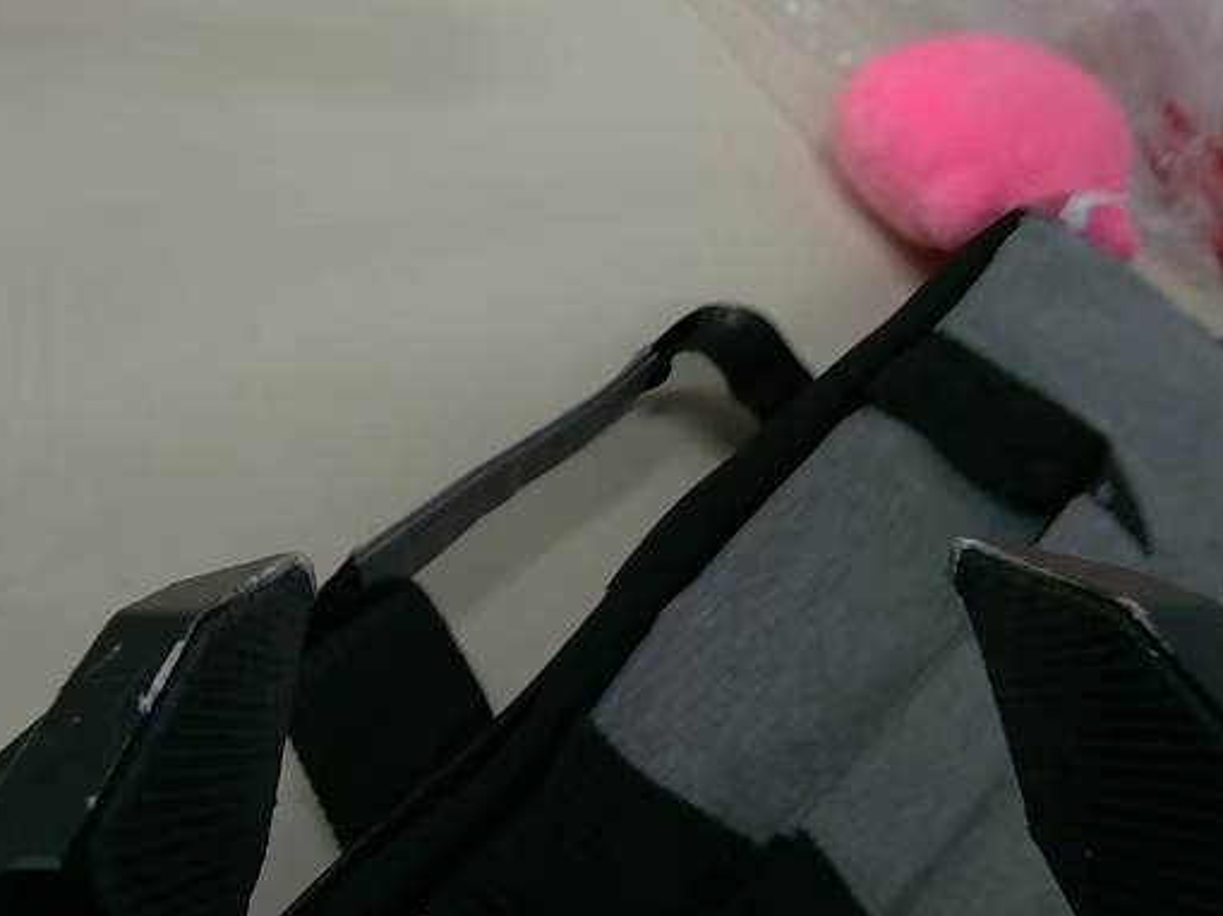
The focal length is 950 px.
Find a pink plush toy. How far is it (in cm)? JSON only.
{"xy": [962, 130], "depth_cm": 29.7}
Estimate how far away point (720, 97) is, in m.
0.328
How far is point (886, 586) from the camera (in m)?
0.175
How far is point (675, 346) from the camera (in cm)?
23.6
